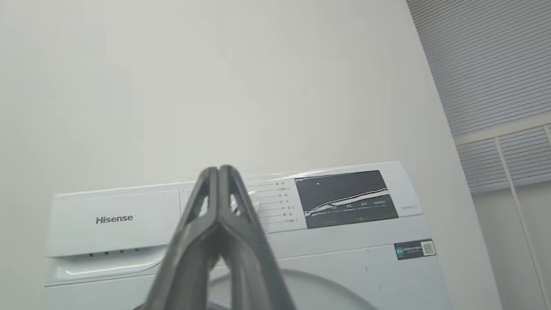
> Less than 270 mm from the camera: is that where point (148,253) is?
nope
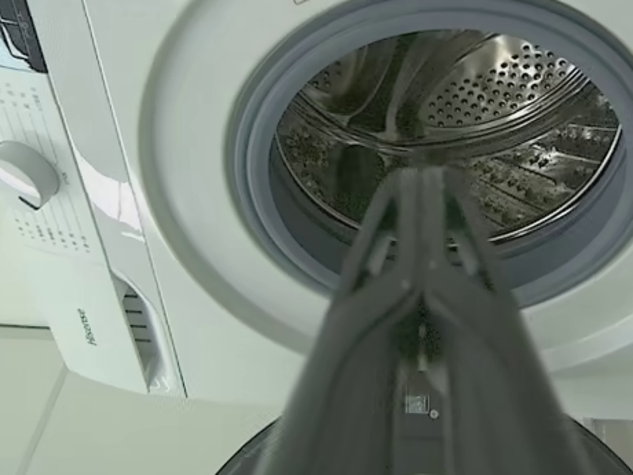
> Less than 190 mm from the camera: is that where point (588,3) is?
nope
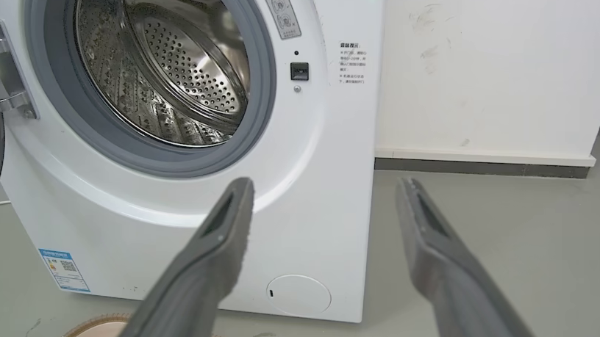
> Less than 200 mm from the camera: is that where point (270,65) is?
nope
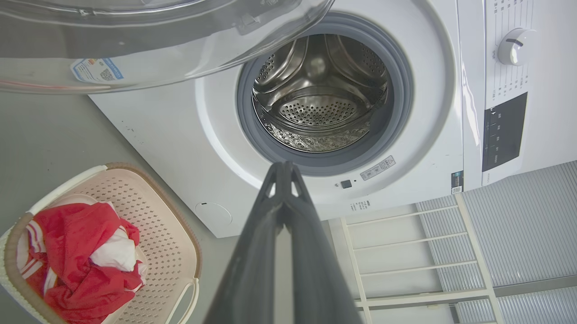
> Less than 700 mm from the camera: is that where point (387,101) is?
yep
